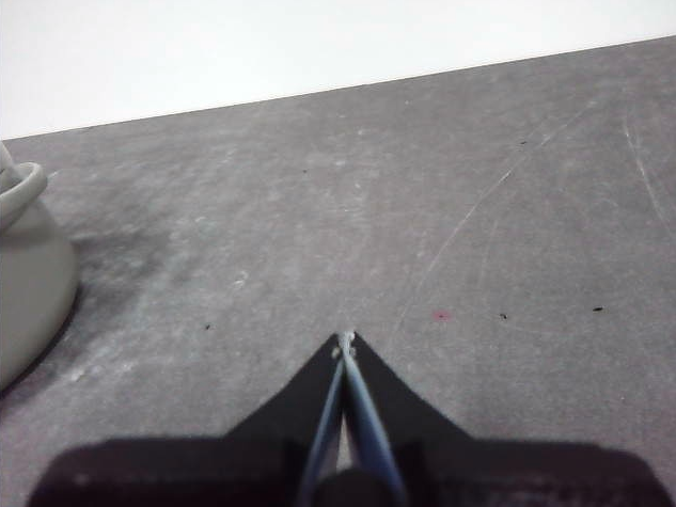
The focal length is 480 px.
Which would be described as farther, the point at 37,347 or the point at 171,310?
the point at 171,310

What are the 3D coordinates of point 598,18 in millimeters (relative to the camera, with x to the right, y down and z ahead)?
(355, -320, 651)

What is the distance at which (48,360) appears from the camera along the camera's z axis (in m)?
0.338

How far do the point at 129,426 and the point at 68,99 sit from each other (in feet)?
2.351

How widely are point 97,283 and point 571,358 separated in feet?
1.185

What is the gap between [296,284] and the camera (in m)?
0.357

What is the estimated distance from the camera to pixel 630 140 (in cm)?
43.6

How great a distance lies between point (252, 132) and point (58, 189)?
251 millimetres

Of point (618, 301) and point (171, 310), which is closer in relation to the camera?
point (618, 301)

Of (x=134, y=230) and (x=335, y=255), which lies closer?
(x=335, y=255)

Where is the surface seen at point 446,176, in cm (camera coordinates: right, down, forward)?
(10.2, -7.2, 44.8)

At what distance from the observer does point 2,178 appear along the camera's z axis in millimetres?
301

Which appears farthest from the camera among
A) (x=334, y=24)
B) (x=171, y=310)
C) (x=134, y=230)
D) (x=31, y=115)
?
(x=31, y=115)

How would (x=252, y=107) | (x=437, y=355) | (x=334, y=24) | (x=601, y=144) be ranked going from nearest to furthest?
(x=437, y=355) < (x=601, y=144) < (x=334, y=24) < (x=252, y=107)

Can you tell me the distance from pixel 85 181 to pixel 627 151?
0.600 metres

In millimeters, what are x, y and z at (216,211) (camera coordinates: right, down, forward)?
(-120, -41, 477)

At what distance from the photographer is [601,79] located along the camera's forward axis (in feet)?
1.872

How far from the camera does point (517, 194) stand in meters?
0.398

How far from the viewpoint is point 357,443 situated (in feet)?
0.347

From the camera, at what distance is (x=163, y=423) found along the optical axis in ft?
0.899

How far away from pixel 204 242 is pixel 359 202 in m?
0.144

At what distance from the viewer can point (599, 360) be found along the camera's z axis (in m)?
0.251

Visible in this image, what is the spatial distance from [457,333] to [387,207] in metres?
0.165
